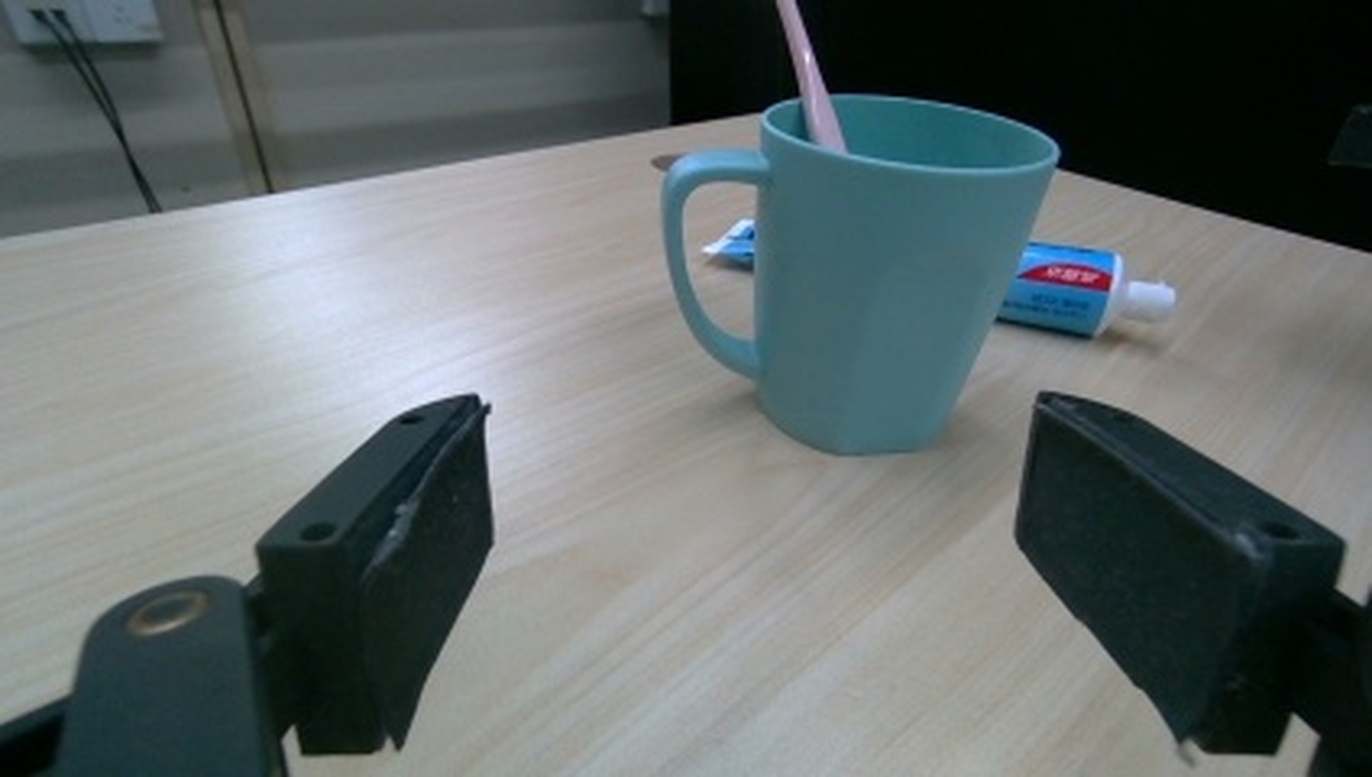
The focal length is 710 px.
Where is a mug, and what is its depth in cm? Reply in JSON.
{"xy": [875, 267], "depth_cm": 19.4}
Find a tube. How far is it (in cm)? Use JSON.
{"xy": [1062, 286], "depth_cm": 30.3}
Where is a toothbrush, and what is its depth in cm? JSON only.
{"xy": [807, 72], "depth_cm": 23.0}
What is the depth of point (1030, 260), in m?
0.310
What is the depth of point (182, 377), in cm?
25.6
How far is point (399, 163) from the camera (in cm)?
142.8
